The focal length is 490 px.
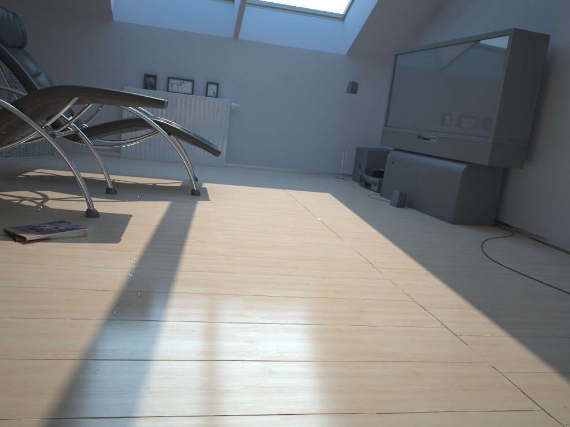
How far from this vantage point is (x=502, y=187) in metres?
4.02

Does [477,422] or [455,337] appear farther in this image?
[455,337]

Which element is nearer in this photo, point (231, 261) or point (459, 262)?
point (231, 261)

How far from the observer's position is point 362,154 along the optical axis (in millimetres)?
5872

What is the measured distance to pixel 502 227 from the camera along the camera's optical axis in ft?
13.1

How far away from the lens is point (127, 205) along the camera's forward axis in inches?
125

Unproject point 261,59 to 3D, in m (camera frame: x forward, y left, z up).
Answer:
(5.87, 0.27, 1.83)

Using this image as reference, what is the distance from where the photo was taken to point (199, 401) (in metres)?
1.15

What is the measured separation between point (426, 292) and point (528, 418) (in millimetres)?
904

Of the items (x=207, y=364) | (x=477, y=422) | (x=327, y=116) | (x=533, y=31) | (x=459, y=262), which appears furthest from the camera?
(x=327, y=116)

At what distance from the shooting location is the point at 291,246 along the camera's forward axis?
2.63m

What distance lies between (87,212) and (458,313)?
2004 mm

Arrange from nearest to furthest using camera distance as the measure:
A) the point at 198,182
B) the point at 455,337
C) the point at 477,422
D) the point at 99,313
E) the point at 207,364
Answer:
1. the point at 477,422
2. the point at 207,364
3. the point at 99,313
4. the point at 455,337
5. the point at 198,182

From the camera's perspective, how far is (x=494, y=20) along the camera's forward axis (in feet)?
14.1

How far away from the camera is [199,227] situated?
2.81 metres

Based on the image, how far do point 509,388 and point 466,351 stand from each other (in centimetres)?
22

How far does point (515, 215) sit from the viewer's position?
151 inches

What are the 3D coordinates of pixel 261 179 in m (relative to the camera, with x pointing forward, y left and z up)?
(5.23, 0.25, 0.36)

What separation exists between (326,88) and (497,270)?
3.98 metres

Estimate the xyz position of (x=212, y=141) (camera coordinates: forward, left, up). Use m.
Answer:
(5.84, 0.85, 0.85)

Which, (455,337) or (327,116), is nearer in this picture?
(455,337)

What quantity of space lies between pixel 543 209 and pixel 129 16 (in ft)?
15.3

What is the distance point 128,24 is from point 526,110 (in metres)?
4.22
